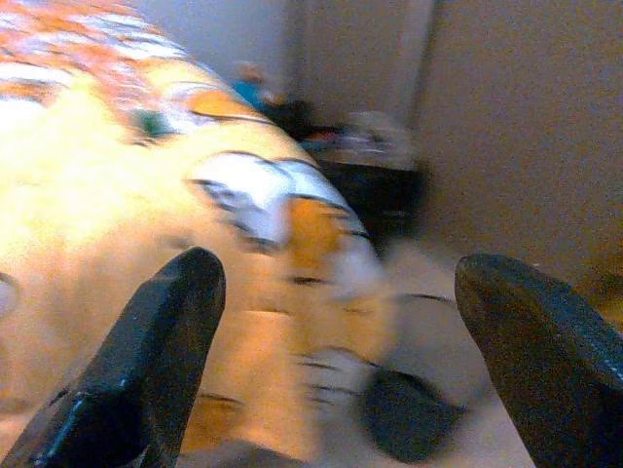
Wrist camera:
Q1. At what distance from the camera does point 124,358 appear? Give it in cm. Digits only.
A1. 6.0

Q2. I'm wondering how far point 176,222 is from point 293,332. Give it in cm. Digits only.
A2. 20.1

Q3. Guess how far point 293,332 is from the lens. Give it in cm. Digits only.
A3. 49.2

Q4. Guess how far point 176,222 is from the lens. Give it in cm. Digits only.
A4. 39.3

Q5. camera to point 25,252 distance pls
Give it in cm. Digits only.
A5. 33.4

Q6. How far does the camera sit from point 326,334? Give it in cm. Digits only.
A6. 56.3

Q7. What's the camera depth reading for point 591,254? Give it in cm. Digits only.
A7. 86.2

